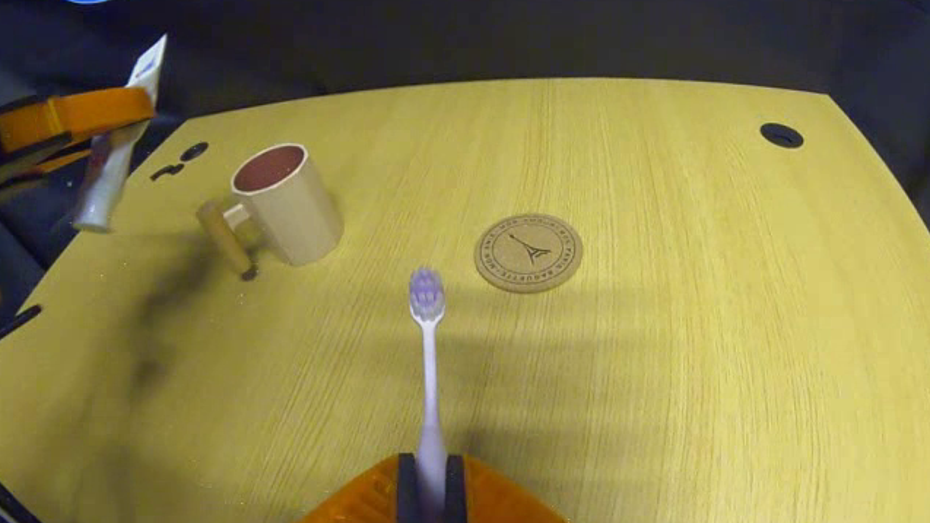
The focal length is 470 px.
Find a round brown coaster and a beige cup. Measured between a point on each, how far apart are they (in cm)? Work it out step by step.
Round brown coaster: pixel (530, 249), depth ≈ 40.0 cm
Beige cup: pixel (283, 200), depth ≈ 40.1 cm
Difference across the image ≈ 22.2 cm
Depth difference = 40.1 - 40.0 = 0.1 cm
Straight-line distance = √(difference across the image² + depth difference²) = √(22.2² + 0.1²) = 22.2 cm
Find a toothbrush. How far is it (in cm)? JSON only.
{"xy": [427, 285], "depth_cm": 18.0}
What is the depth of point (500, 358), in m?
0.334
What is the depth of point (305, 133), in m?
0.637
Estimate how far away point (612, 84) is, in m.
0.559
